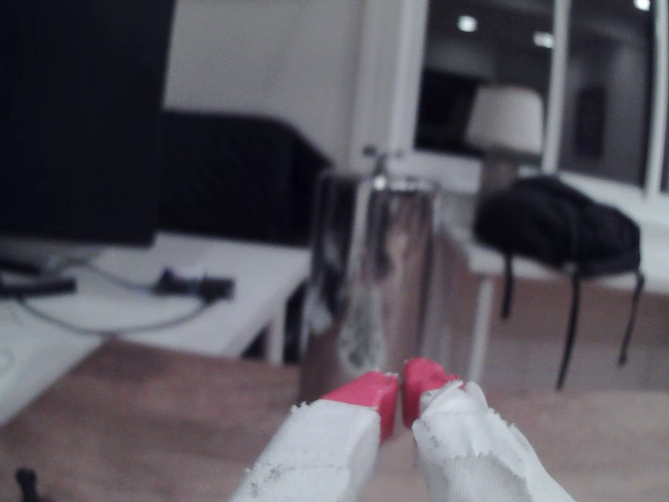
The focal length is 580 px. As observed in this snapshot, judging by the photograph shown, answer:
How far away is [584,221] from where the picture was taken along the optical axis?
529 mm

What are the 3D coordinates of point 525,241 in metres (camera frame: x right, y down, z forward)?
(0.181, -0.010, 0.522)

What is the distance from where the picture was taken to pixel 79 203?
41.0 centimetres

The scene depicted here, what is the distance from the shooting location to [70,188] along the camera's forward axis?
405mm

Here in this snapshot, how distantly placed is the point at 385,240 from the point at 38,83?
1.018 feet

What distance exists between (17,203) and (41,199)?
0.076ft

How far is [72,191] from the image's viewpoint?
1.332 ft

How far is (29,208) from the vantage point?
0.398m

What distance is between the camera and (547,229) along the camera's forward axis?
0.515m

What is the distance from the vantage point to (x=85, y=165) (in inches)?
16.01

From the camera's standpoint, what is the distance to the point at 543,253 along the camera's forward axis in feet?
1.698

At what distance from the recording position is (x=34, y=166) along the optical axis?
39.4cm

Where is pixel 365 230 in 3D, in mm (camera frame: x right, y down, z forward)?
(16, -11, 293)

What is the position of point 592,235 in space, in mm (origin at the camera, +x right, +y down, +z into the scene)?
(258, -16, 526)
